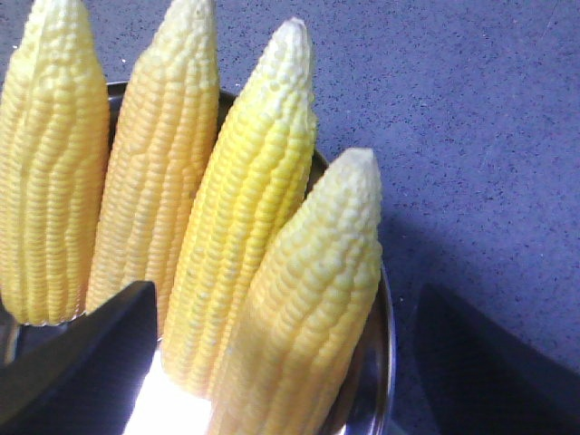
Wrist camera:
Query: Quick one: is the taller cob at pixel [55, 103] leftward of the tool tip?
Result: Yes.
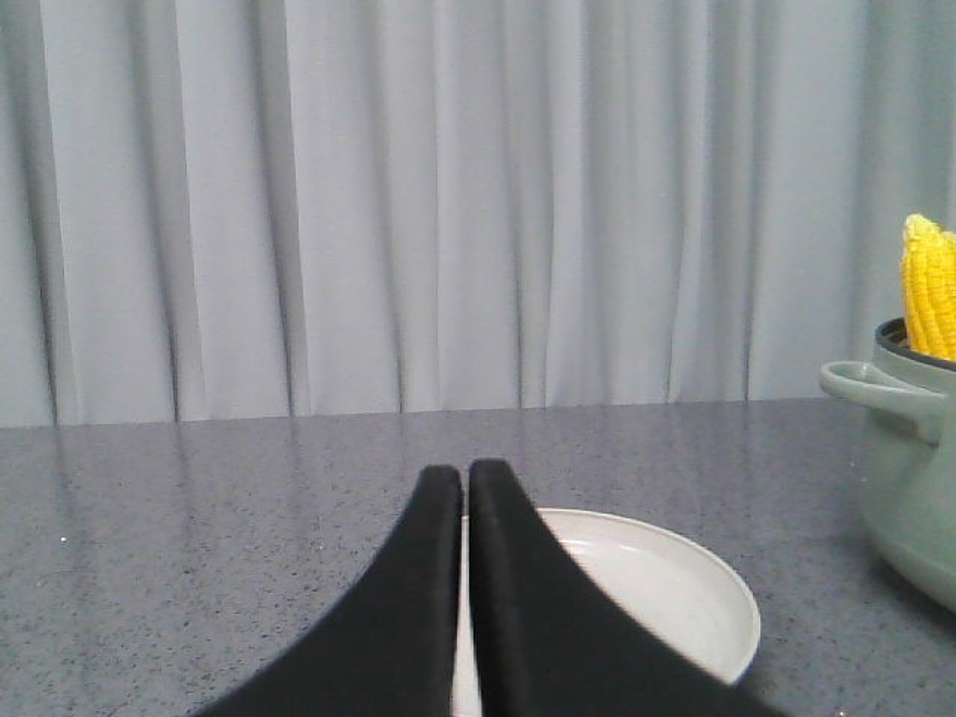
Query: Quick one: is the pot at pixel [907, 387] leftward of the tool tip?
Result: No.
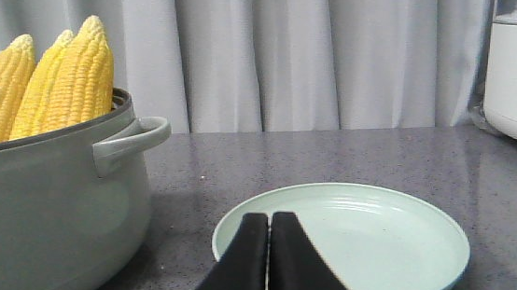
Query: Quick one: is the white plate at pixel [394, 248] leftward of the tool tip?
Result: No.
